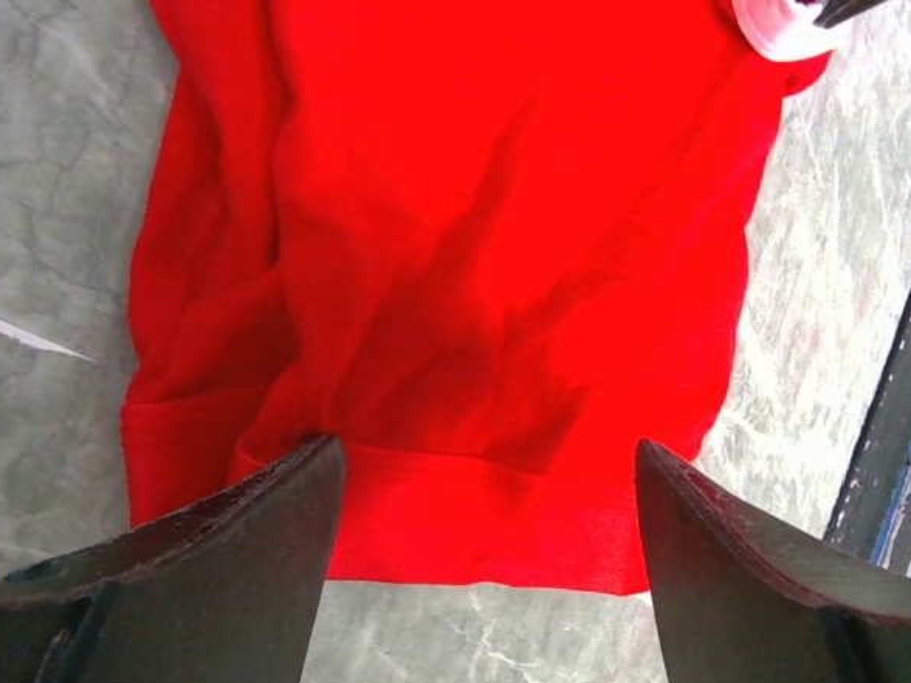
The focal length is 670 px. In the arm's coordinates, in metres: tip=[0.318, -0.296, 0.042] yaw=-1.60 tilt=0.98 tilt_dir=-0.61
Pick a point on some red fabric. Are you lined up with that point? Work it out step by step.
Red fabric: pixel (440, 262)
Going straight down, the gripper lands at: (451, 443)
Error right in the image: about -0.003 m
Error up in the image: about 0.042 m
Image right, in the arm's axes = (cos(yaw), sin(yaw)) = (cos(-1.60), sin(-1.60)) = (-0.029, -1.000)
Image up, in the arm's axes = (-sin(yaw), cos(yaw)) = (1.000, -0.029)
Move = error right * image right + error up * image up = -0.003 * (-0.029, -1.000) + 0.042 * (1.000, -0.029) = (0.042, 0.002) m
New position = tip + move = (0.318, -0.296) + (0.042, 0.002) = (0.360, -0.294) m
Distance to move = sqrt(0.042^2 + 0.002^2) = 0.042 m
Lined up (within 0.02 m)? 0.042 >= 0.02, so no
